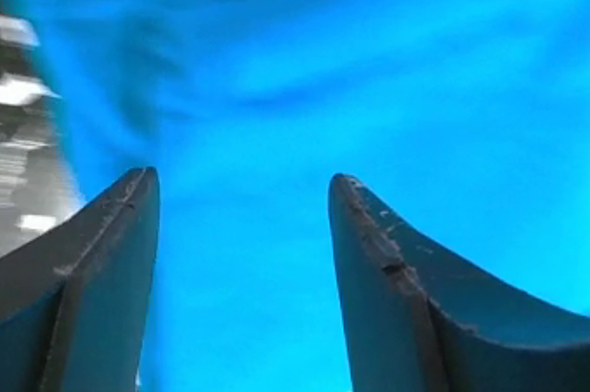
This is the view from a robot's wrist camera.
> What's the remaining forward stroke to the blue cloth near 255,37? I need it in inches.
3.3
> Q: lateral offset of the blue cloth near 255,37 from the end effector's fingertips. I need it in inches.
right: 0.1
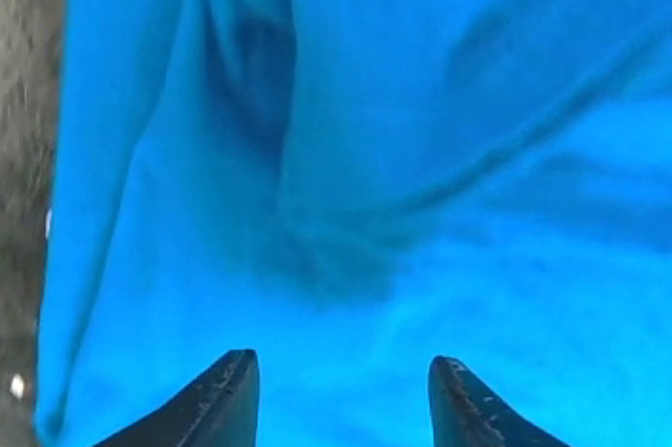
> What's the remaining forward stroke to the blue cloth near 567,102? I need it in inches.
2.1
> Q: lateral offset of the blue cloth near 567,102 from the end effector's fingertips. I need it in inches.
right: 1.9
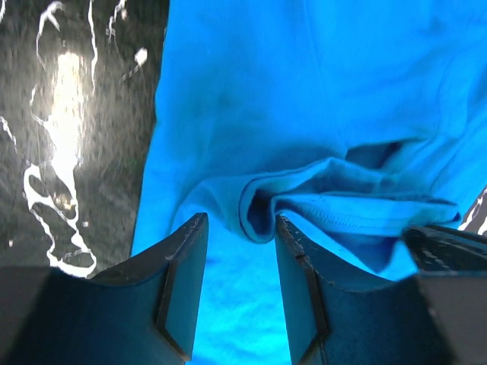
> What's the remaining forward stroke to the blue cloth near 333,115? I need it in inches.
2.1
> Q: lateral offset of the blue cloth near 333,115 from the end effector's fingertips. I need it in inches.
right: 2.0
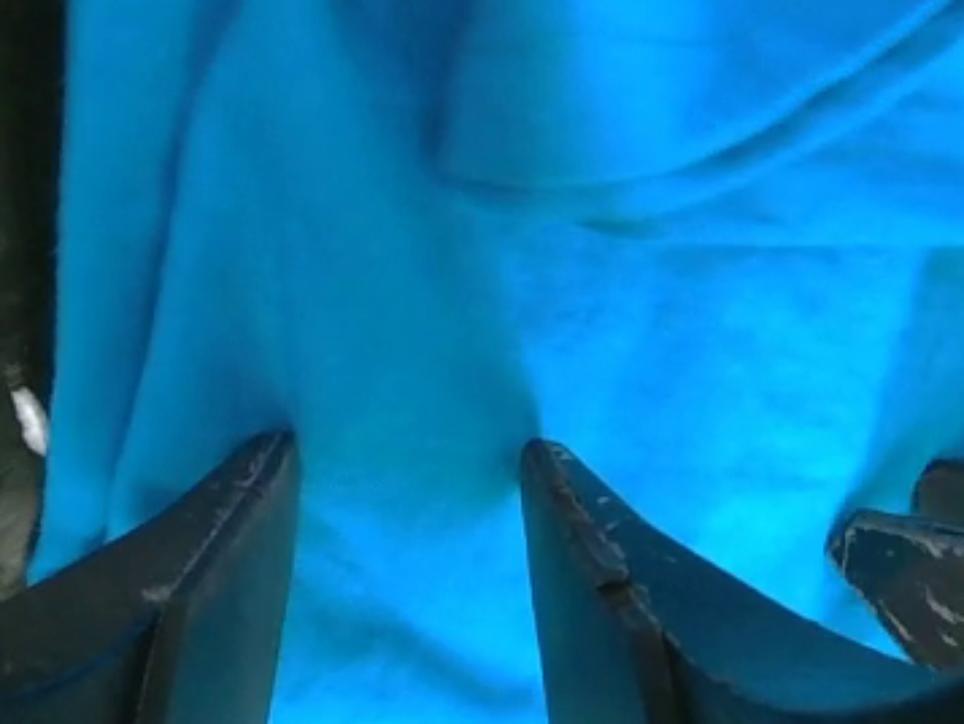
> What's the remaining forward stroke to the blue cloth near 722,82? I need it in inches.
0.5
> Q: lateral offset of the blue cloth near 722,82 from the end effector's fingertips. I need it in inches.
right: 1.4
